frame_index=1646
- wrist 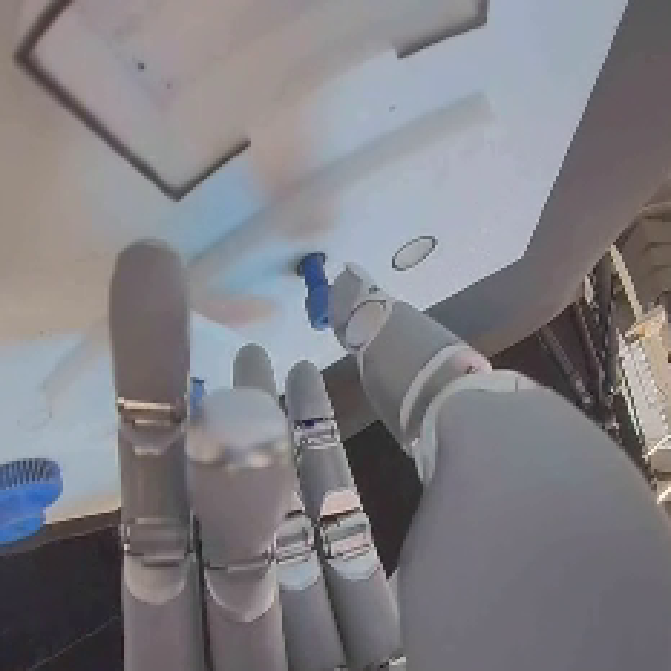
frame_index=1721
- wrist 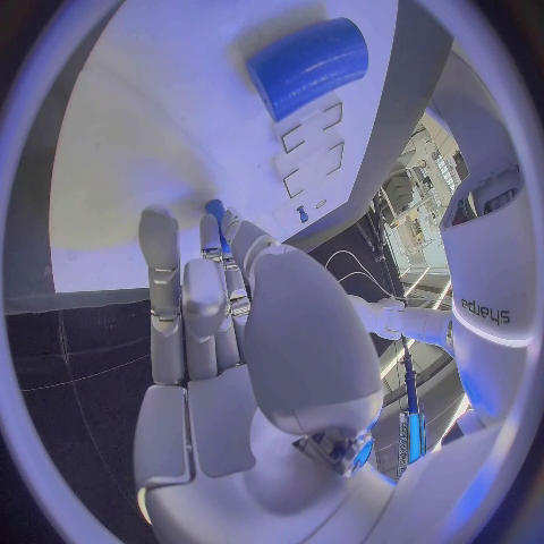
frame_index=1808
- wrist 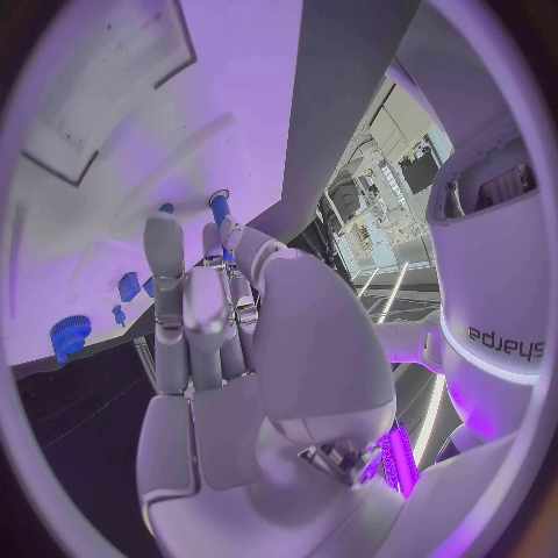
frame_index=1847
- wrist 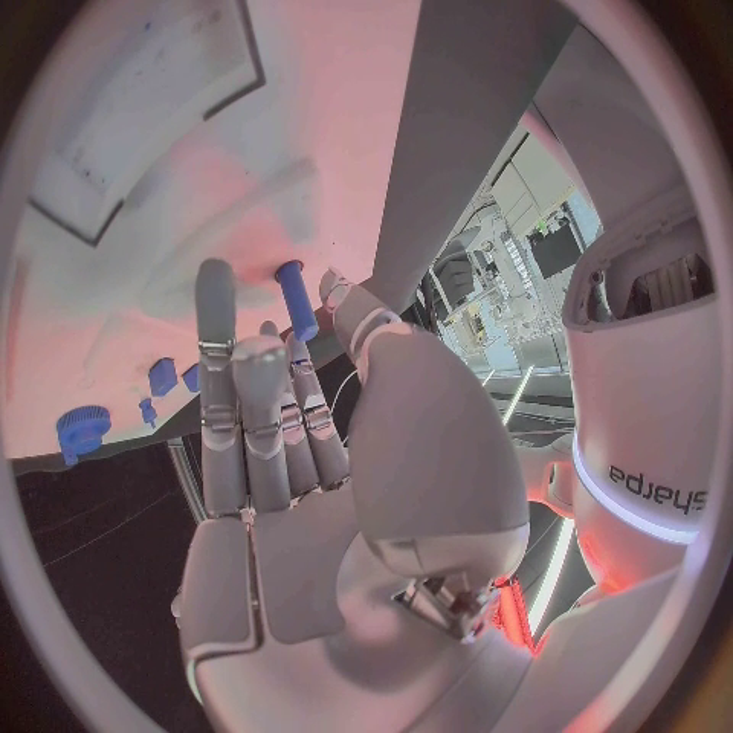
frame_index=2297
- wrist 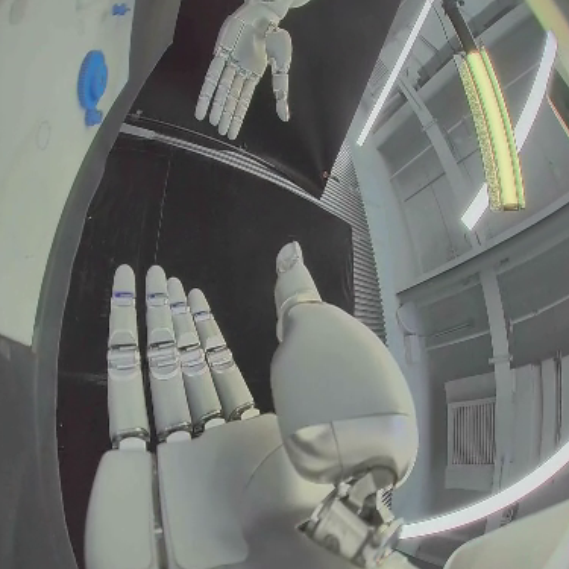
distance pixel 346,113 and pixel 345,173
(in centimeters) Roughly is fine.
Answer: About 79cm, straight-line.
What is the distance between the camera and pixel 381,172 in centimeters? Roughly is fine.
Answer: It's about 229cm away.
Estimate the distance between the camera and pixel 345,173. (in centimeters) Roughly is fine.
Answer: Maybe 172cm.
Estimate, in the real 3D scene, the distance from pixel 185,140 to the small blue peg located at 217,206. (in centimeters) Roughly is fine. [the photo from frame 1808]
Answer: My estimate is 6cm.
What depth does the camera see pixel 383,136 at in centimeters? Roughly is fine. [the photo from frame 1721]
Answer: It's 15cm away.
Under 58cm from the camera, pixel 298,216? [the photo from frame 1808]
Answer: yes
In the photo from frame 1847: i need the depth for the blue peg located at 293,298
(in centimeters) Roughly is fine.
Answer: Looks like 13cm.
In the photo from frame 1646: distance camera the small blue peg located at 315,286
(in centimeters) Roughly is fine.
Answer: 14cm from the camera.
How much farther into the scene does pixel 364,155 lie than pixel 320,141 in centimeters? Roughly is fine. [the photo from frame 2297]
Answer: 109cm, approximately.
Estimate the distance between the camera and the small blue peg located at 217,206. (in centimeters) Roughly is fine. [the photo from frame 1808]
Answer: Looks like 13cm.
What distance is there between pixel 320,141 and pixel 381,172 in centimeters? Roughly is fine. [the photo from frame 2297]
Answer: ~168cm
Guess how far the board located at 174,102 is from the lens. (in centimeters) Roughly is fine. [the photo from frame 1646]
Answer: It's roughly 6cm from the lens.
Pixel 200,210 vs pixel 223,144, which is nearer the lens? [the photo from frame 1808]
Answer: Pixel 223,144 is the nearer one.
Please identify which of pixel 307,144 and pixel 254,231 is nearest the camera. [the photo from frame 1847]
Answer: The closer one is pixel 307,144.
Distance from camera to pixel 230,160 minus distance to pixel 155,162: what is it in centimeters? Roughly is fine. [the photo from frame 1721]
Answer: Around 3cm, I think.
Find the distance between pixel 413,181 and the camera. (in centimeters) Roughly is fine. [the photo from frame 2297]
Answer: About 225cm.
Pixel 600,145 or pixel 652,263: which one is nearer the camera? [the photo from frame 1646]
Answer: The closer one is pixel 600,145.
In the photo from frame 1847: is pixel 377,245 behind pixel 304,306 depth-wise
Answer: yes
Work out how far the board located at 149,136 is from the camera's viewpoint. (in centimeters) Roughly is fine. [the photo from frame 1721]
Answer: Roughly 6cm.
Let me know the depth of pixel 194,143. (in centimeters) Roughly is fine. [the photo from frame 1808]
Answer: Somewhere near 8cm.
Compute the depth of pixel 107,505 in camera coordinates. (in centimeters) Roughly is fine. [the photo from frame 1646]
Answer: Its depth is about 31cm.
